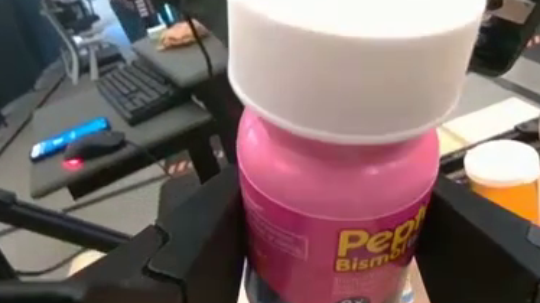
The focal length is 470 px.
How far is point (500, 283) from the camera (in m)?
0.067
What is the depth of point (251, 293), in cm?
10.0
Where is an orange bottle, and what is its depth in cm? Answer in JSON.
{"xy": [503, 178], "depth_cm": 29.7}
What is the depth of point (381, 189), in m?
0.074
